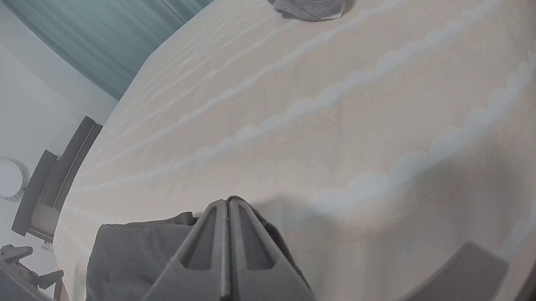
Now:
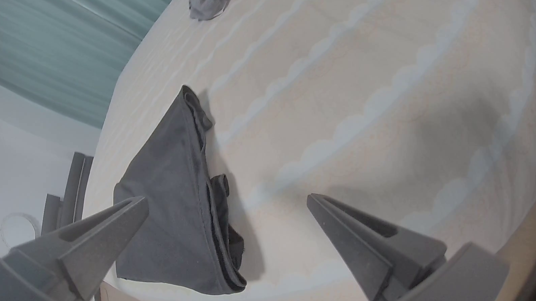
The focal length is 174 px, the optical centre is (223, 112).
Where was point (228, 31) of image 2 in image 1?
[371, 58]
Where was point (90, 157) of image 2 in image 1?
[99, 126]
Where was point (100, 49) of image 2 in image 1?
[139, 21]
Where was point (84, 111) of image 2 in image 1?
[106, 78]
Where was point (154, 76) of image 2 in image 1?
[191, 75]
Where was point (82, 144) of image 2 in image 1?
[94, 110]
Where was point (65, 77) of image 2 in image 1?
[97, 39]
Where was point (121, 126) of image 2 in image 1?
[132, 124]
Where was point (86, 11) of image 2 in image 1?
out of view
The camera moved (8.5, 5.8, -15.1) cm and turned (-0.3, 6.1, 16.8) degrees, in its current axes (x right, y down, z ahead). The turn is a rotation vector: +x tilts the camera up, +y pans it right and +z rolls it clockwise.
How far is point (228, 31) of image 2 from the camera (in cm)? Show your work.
Same point in image 1: (371, 58)
Lens distortion: too large to triangulate
Depth by eye ≈ 27.9 cm
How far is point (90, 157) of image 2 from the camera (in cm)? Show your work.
Same point in image 1: (99, 126)
Lens distortion: too large to triangulate
Depth by eye ≈ 198.3 cm
